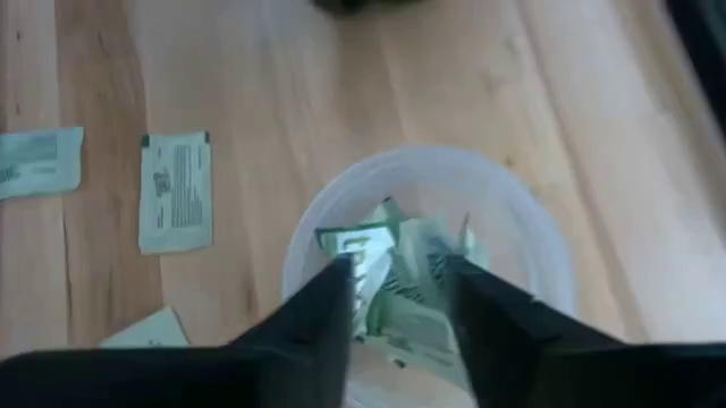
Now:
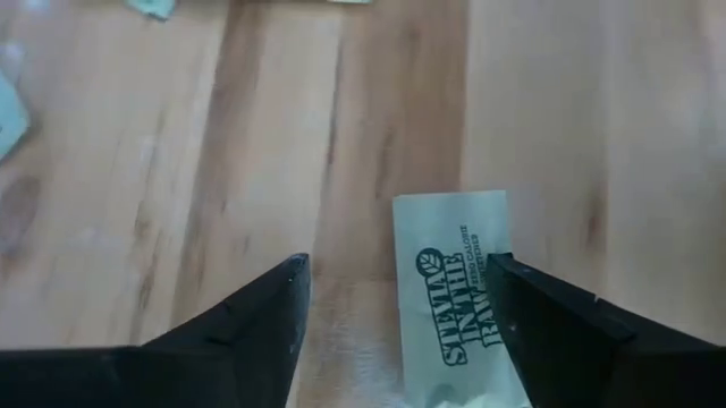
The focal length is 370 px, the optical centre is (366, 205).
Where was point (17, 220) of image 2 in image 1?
out of view
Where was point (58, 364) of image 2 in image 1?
on the gripper
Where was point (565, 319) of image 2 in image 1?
on the gripper
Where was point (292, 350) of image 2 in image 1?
on the gripper
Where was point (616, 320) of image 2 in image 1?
on the gripper
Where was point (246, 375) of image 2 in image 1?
on the gripper
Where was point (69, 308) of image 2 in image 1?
out of view
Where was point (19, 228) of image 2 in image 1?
out of view
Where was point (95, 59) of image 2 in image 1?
out of view
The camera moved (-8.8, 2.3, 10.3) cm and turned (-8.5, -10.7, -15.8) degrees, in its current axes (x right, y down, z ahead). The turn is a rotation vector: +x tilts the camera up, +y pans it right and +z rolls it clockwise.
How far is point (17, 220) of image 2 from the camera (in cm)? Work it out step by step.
Match in image 1: out of view, so can't triangulate
Depth by eye ≈ 9.8 cm
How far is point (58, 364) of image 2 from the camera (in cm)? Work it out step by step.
Match in image 1: it moves with the camera, so can't triangulate
Depth by eye ≈ 3.5 cm
